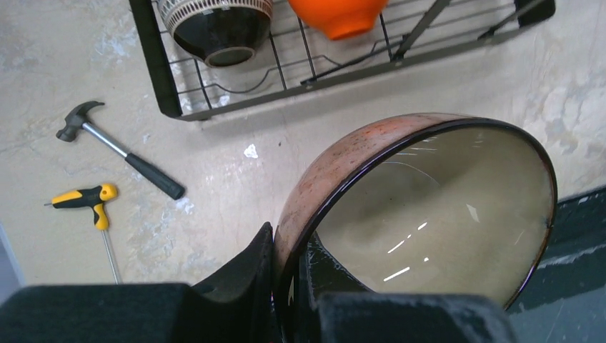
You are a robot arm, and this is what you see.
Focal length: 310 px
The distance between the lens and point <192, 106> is 37.5 centimeters.
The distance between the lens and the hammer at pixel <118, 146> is 37.2 centimeters.
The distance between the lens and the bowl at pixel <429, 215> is 17.0 centimeters.
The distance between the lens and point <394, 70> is 36.0 centimeters.
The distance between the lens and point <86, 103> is 36.5 centimeters.
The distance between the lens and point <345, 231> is 16.7 centimeters.
